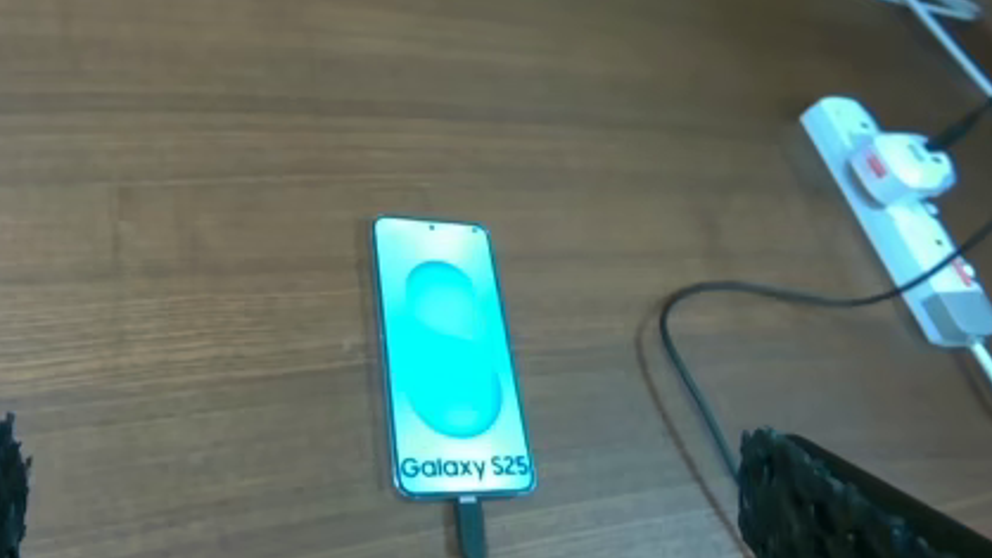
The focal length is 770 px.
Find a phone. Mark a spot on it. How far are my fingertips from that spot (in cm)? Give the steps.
Where the fingertips would meet: at (390, 467), depth: about 9.5 cm
Phone: at (461, 454), depth: about 35.7 cm
Ahead = object depth - fingertip depth = 35.7 - 9.5 = 26.2 cm
Right of the fingertips: about 3.1 cm
Down from the fingertips: about 8.7 cm
Total distance = sqrt(ahead^2 + right^2 + down^2) = sqrt(26.2^2 + 3.1^2 + 8.7^2) = 27.8 cm
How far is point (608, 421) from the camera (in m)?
0.405
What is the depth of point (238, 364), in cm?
35.3
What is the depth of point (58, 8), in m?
0.430
